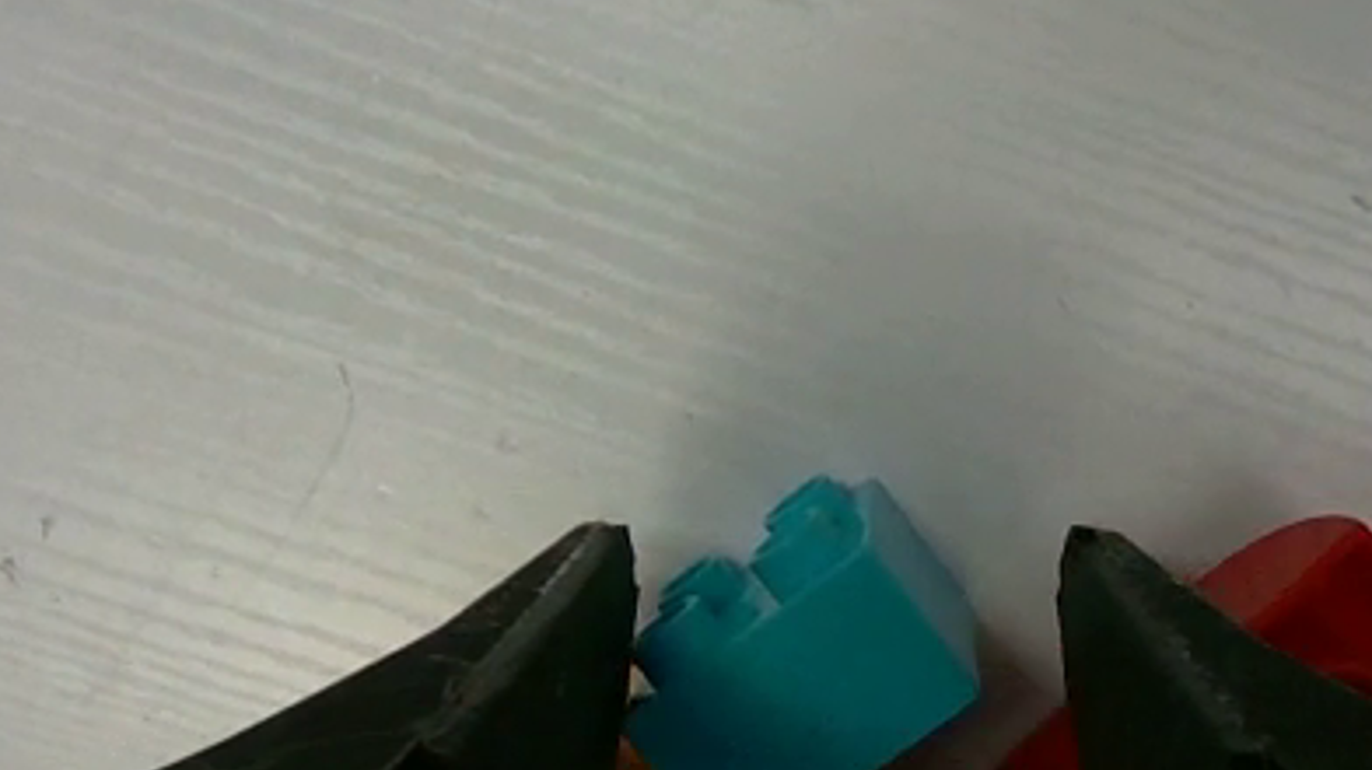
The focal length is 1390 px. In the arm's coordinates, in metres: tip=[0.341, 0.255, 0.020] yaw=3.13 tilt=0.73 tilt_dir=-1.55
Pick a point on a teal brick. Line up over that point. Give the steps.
Teal brick: pixel (799, 659)
Going straight down, the gripper lands at: (841, 558)
Gap right in the image ≈ -0.004 m
Gap up in the image ≈ -0.007 m
Image right, in the arm's axes = (cos(yaw), sin(yaw)) = (cos(3.13), sin(3.13)) = (-1.000, 0.012)
Image up, in the arm's axes = (-sin(yaw), cos(yaw)) = (-0.012, -1.000)
Move = gap right × image right + gap up × image up = -0.004 × (-1.000, 0.012) + (-0.007) × (-0.012, -1.000) = (0.004, 0.007) m
New position = tip + move = (0.341, 0.255) + (0.004, 0.007) = (0.345, 0.262) m
Distance to move = √(0.004² + 0.007²) = 0.008 m
Lined up to begin with (within 0.02 m)? 0.008 < 0.02, so yes
